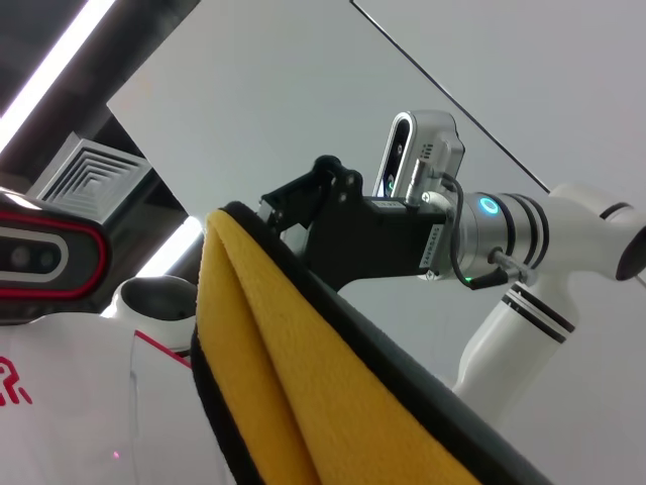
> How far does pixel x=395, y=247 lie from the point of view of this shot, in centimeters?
Approximately 35.7 centimeters.
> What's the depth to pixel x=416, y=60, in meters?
It's 0.832 meters away.
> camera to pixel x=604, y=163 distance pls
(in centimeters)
About 72.5 centimeters.
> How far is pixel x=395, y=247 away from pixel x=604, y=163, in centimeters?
Close to 47.4 centimeters.
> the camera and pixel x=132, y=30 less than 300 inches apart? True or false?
True.
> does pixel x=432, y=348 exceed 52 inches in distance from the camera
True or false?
False.
